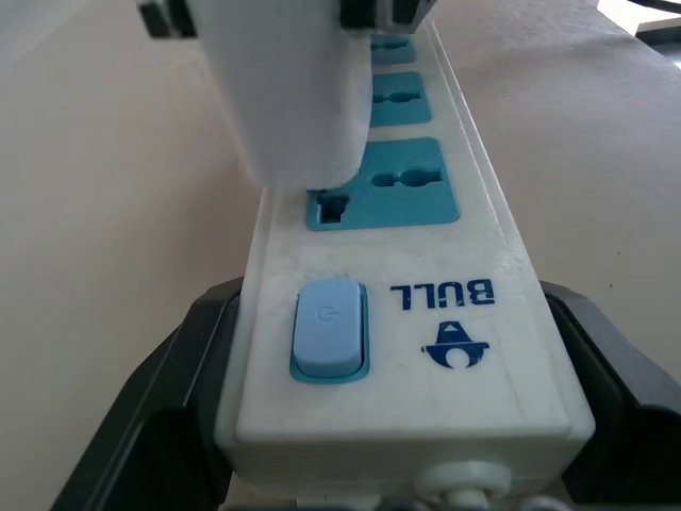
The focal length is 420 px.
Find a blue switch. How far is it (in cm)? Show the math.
Position in the image: (330, 325)
Edges: (295, 328), (363, 328)
Apparent size = 363 − 295 = 68 px
Real size ≈ 1.1 cm
Distance from the camera = focal length × real size / apparent size = 420 × 1.1 / 68 = 6.8 cm
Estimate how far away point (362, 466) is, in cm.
6.4
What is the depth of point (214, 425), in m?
0.063
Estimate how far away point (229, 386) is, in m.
0.066
